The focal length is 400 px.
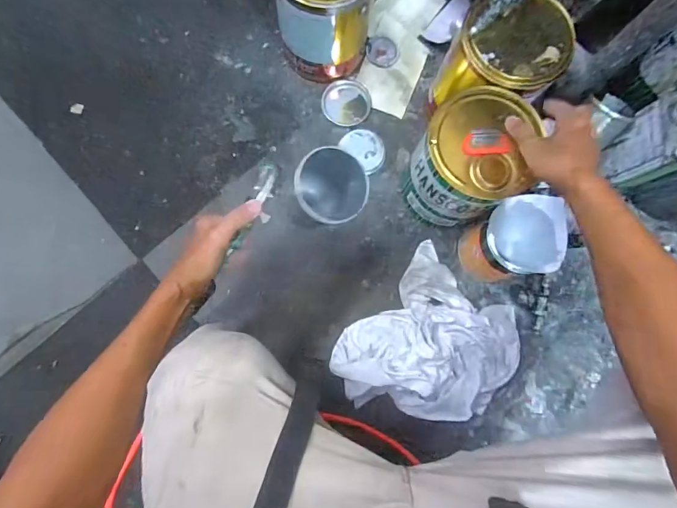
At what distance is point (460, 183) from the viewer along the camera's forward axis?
548mm

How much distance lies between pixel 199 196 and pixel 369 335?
15.44 inches

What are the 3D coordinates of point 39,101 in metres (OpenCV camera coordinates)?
(-0.543, -0.277, 0.698)

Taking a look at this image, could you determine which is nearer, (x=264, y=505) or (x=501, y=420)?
(x=264, y=505)

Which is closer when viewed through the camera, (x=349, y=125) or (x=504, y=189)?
(x=504, y=189)

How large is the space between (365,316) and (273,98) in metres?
0.45

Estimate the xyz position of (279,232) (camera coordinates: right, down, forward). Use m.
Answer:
(-0.108, -0.040, 0.720)

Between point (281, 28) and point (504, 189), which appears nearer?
point (504, 189)

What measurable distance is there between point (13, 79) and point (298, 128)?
0.52 meters

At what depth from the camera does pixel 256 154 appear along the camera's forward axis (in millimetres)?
721

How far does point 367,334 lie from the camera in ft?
2.23

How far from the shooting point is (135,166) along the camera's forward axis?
718 mm

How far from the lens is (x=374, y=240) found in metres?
0.72

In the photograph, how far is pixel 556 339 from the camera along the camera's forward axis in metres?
0.73

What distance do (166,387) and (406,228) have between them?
0.51 meters

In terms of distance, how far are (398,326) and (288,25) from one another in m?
0.56

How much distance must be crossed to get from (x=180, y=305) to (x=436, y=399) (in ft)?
1.46

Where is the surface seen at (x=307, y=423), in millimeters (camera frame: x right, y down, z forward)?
(-27, 144, 339)

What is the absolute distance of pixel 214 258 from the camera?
42.8 cm

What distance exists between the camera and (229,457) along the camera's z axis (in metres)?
0.32

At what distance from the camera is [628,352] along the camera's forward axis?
338 mm

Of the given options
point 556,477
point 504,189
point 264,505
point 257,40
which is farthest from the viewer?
point 257,40

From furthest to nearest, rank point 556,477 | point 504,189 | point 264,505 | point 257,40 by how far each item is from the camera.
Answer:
point 257,40 → point 504,189 → point 556,477 → point 264,505
